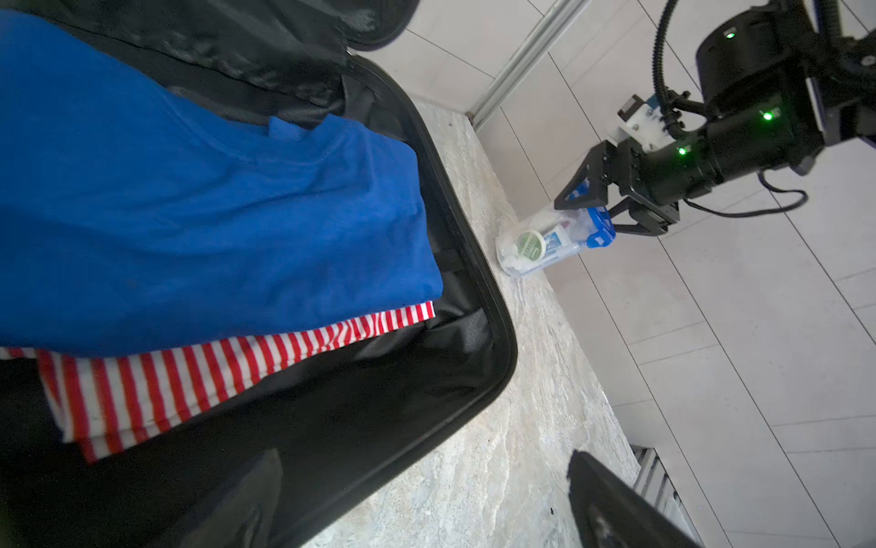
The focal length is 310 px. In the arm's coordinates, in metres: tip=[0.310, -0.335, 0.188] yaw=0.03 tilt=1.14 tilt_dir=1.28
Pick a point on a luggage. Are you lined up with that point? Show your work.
Luggage: pixel (363, 408)
Going straight down, the gripper lands at: (332, 482)
Gap right in the image ≈ 0.053 m
Gap up in the image ≈ 0.055 m
Image right, in the arm's axes = (cos(yaw), sin(yaw)) = (cos(0.03), sin(0.03)) = (1.000, 0.030)
Image up, in the arm's axes = (-sin(yaw), cos(yaw)) = (-0.030, 1.000)
Move = gap right × image right + gap up × image up = 0.053 × (1.000, 0.030) + 0.055 × (-0.030, 1.000) = (0.051, 0.057) m
Target = tip + move = (0.310, -0.335) + (0.051, 0.057) = (0.361, -0.278) m
Distance to move = √(0.051² + 0.057²) = 0.076 m
Lined up (within 0.02 m)? 0.076 ≥ 0.02, so no
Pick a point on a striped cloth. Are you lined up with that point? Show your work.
Striped cloth: pixel (117, 400)
Going straight down, the gripper lands at: (332, 482)
Gap right in the image ≈ -0.095 m
Gap up in the image ≈ 0.034 m
Image right, in the arm's axes = (cos(yaw), sin(yaw)) = (cos(0.03), sin(0.03)) = (1.000, 0.030)
Image up, in the arm's axes = (-sin(yaw), cos(yaw)) = (-0.030, 1.000)
Move = gap right × image right + gap up × image up = -0.095 × (1.000, 0.030) + 0.034 × (-0.030, 1.000) = (-0.096, 0.031) m
Target = tip + move = (0.310, -0.335) + (-0.096, 0.031) = (0.214, -0.304) m
Distance to move = √((-0.096)² + 0.031²) = 0.101 m
Lined up (within 0.02 m)? 0.101 ≥ 0.02, so no
